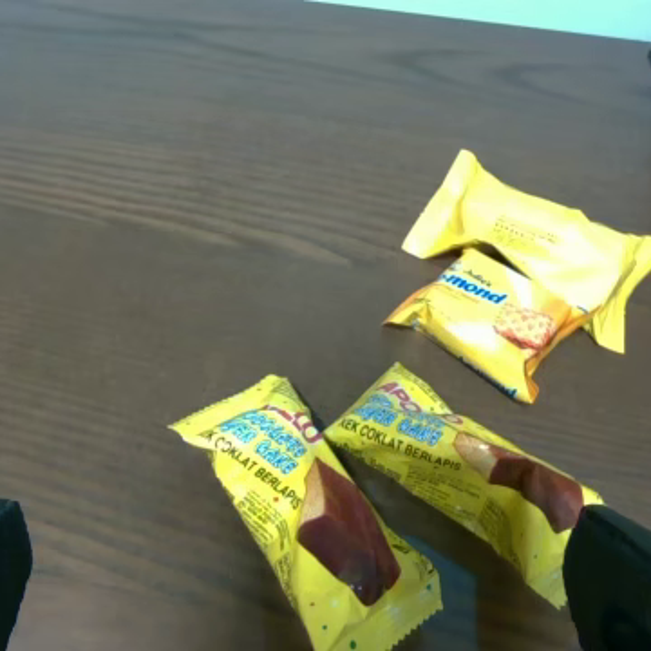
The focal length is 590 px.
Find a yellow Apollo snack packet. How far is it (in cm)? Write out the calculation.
Position in the image: (588, 261)
Endpoints: (428, 202), (632, 291)
Size in the image = sqrt((632 - 428)^2 + (291 - 202)^2) = 223 px
Actual size: about 11.0 cm
Distance = focal length * actual size / size in the image = 590 * 11.0 / 223 = 29.1 cm
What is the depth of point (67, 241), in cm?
32.1
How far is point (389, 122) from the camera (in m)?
0.413
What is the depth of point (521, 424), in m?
0.254
